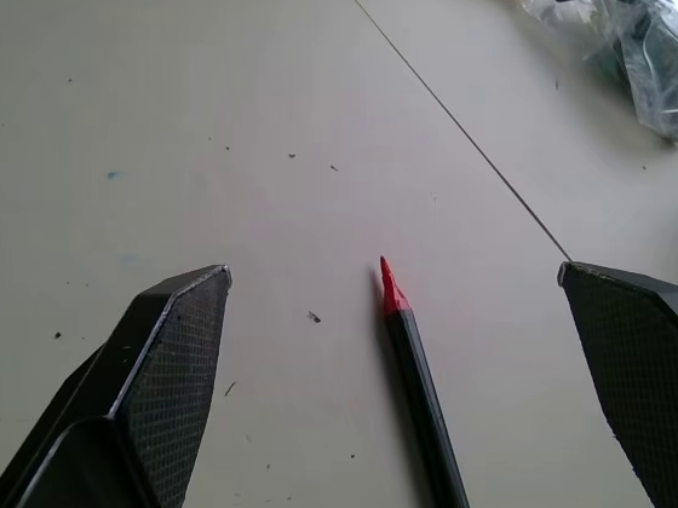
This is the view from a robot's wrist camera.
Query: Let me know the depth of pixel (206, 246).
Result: about 7.2 inches
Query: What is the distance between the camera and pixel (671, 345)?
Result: about 2.7 inches
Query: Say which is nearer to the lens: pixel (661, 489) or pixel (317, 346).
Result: pixel (661, 489)
